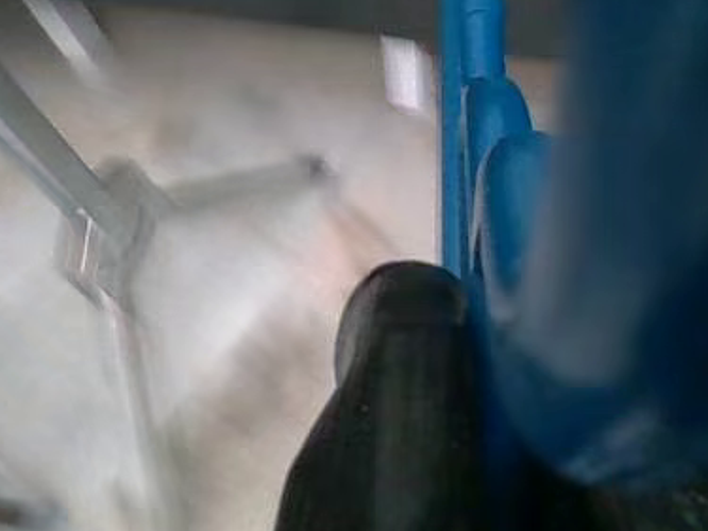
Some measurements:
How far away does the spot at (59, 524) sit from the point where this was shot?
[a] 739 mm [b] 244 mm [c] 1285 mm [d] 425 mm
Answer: [a]
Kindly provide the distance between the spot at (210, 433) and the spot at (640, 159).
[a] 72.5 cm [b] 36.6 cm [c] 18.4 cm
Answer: [a]
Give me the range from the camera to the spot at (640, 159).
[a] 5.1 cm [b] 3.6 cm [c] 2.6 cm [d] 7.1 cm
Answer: [d]
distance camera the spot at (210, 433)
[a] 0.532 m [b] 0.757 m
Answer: [b]
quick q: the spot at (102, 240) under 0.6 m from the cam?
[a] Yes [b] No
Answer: [a]
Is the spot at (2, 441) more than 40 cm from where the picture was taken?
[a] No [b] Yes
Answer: [b]
